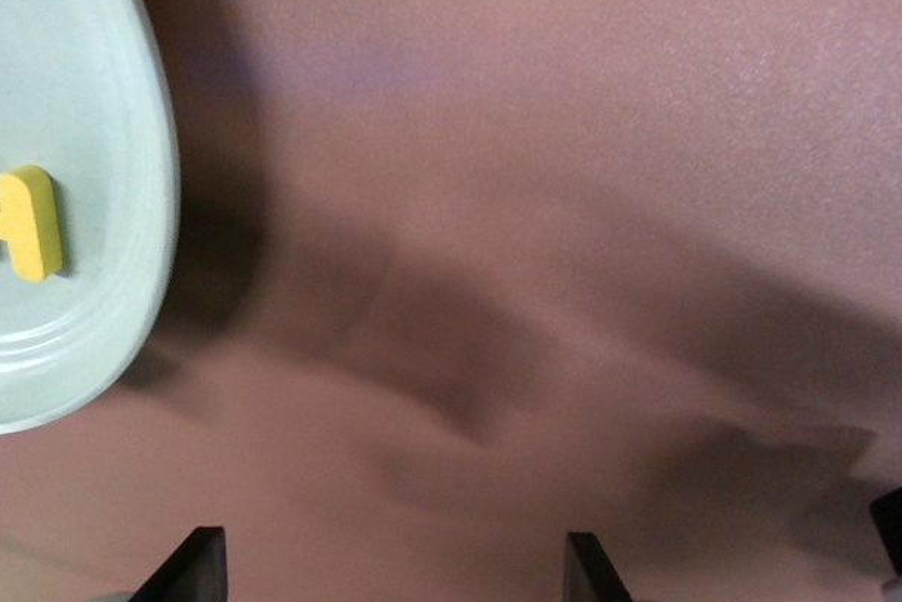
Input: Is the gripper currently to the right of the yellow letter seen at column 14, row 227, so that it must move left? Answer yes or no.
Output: Yes.
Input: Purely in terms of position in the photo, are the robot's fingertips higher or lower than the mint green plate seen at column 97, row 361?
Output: In the photo, the robot's fingertips appear lower than the mint green plate seen at column 97, row 361.
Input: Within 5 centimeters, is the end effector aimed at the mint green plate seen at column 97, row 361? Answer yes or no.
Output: No.
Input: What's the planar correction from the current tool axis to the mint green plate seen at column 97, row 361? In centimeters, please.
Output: The gripper should go 9.0 centimeters left and 5.6 centimeters up.
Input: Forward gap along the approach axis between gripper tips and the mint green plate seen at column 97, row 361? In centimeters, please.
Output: I'd say 1.1 centimeters.
